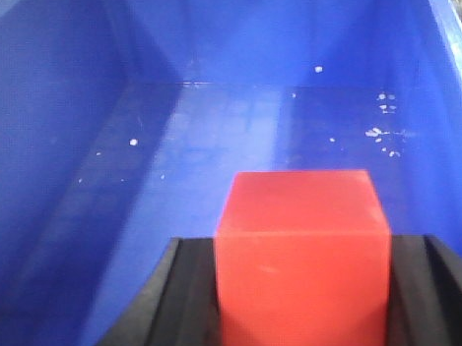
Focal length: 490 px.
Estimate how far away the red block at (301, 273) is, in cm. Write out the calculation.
Physical size ≈ 3.5 cm
Opposite edges: (217, 273), (388, 273)
Size in pixels = 388 - 217 = 171 px
Distance from the camera = focal length · physical size / size in pixels = 490 · 3.5 / 171 = 10.0 cm
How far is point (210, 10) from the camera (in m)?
0.537
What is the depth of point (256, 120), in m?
0.539
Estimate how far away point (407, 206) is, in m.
0.439
